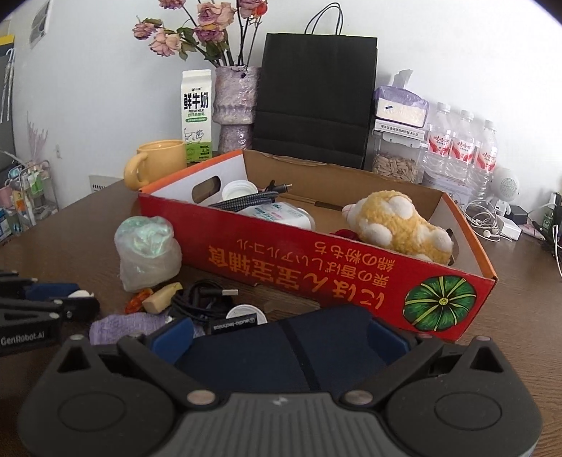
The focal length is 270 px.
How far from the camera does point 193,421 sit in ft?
0.14

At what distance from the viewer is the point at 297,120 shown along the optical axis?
21.80 inches

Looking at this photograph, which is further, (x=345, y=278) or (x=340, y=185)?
(x=340, y=185)

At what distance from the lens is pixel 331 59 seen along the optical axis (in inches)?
18.75

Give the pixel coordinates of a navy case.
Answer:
(280,352)

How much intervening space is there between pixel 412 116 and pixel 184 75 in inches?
20.26

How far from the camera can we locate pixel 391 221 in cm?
21.9

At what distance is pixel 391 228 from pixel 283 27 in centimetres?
63.3

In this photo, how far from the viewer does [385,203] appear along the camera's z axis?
22.4 cm

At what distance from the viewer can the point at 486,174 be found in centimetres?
48.5

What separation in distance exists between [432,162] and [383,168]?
0.14 m

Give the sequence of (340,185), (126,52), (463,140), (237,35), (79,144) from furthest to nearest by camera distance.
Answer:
(79,144), (126,52), (237,35), (463,140), (340,185)

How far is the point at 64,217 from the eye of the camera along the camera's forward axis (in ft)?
1.12

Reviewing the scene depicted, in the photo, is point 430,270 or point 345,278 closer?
point 430,270

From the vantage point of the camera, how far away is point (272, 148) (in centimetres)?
60.1

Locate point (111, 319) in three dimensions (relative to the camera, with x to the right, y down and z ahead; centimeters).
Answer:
(-13.3, 6.8, 17.0)

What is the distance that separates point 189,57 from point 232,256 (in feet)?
2.49

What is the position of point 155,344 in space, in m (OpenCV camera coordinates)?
(-0.047, 0.042, 0.086)
